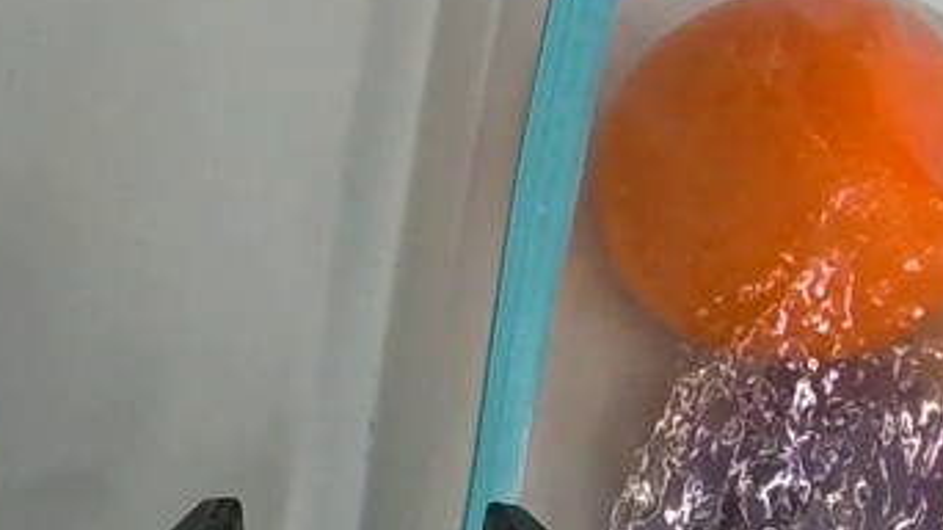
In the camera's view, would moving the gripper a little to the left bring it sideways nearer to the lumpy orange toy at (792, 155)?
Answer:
no
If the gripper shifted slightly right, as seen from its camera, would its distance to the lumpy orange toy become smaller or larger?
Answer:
smaller
